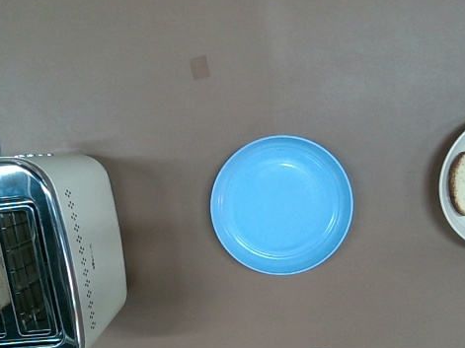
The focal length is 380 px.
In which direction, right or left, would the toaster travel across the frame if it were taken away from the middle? Left.
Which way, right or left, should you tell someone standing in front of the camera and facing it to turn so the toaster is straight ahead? Right.
